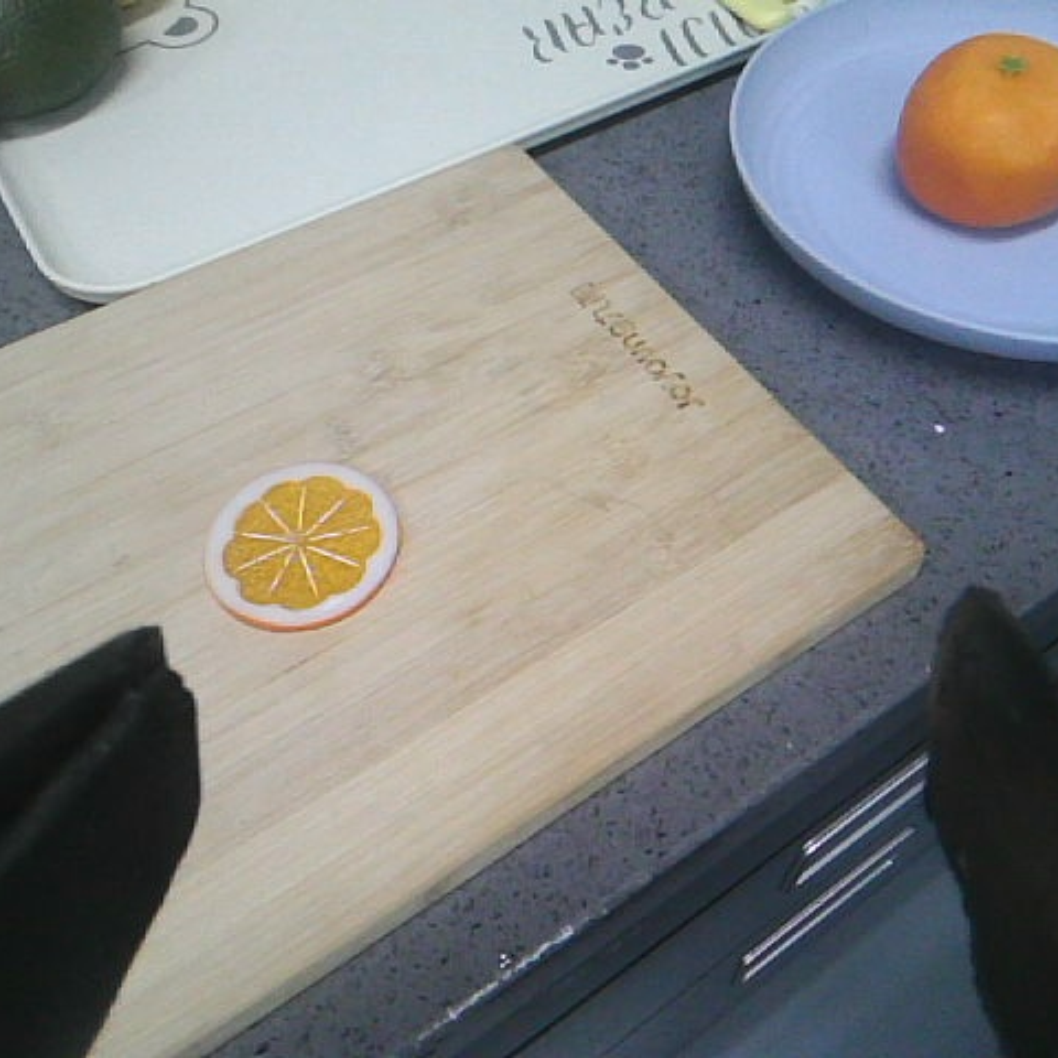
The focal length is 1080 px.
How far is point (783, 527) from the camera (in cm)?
33.4
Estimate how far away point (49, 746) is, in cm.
7.8
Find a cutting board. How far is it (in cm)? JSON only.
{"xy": [629, 534], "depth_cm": 33.3}
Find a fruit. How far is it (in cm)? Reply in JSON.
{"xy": [3, 60], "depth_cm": 43.0}
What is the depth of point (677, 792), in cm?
29.9
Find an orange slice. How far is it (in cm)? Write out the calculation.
Pixel: (303, 545)
Edges: (208, 546), (397, 546)
Size in the image = 397 − 208 = 189 px
Actual size ≈ 5.6 cm
Distance from the camera = focal length × actual size ÷ size in the image = 1080 × 5.6 ÷ 189 = 32.0 cm
